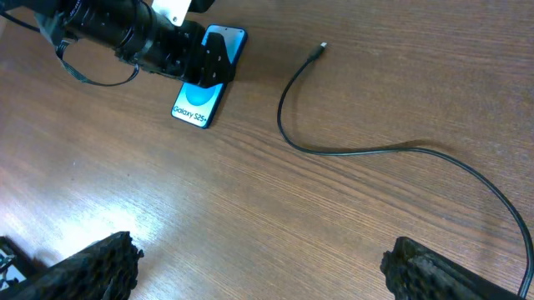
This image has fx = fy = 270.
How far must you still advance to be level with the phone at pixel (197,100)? Close to 12.6 inches.
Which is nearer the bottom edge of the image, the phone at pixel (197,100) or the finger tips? The finger tips are nearer the bottom of the image than the phone at pixel (197,100).
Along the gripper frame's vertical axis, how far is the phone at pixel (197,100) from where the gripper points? It's 1.1 inches down.
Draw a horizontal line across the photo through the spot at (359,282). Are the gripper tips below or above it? In the photo, the gripper tips are above the spot at (359,282).
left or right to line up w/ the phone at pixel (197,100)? Left.
